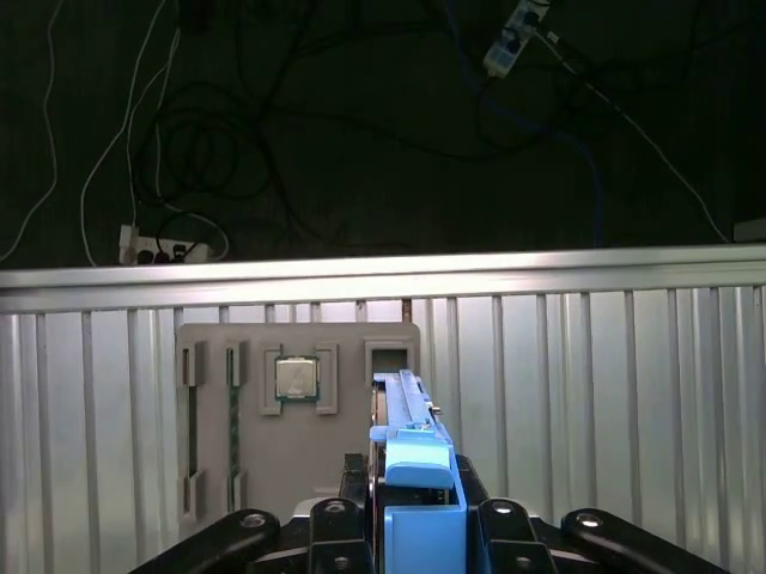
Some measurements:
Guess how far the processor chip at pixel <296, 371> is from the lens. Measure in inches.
15.5 in
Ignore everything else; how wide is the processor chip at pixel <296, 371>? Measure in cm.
3.4 cm
